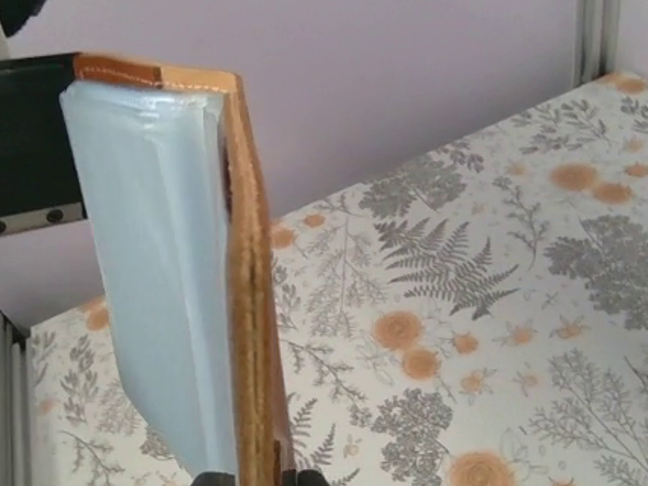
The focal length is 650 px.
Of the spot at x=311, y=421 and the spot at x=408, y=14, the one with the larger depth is the spot at x=408, y=14.
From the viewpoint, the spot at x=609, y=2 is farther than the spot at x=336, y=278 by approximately 112 mm.
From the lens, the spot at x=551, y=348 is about 513 mm away.
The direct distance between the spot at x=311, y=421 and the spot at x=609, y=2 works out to 544 mm.
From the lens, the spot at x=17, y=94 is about 182 mm away.
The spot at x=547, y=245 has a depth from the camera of 592 mm.
